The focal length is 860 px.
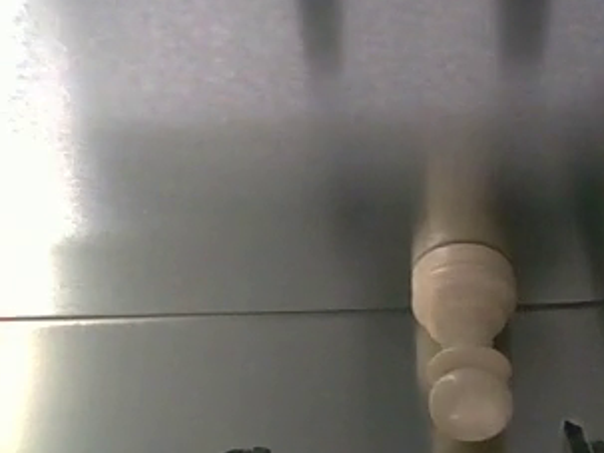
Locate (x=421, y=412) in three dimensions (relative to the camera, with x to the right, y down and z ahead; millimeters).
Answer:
(19, 28, 130)

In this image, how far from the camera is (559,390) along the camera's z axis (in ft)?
0.423

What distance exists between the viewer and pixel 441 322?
0.426 ft

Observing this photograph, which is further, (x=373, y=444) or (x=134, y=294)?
(x=134, y=294)

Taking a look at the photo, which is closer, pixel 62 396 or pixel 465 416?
pixel 465 416

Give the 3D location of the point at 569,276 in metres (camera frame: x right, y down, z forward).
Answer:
(0.045, 0.008, 0.138)

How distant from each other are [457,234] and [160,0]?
5.7cm

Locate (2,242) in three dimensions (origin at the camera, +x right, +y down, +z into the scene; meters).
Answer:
(-0.048, 0.002, 0.146)

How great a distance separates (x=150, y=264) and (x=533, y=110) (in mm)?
68

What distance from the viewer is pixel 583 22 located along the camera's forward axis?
105 mm

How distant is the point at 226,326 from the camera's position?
5.87 inches

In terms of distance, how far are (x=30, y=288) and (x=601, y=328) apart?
96 millimetres

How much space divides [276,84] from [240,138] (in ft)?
0.038

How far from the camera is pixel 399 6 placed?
0.107 m

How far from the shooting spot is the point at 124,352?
148 millimetres

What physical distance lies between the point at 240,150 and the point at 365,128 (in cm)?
1.9

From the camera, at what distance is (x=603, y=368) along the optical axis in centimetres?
13.0

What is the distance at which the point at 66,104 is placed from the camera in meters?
0.124

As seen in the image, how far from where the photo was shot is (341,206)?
0.133 metres

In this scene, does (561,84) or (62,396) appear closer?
(561,84)
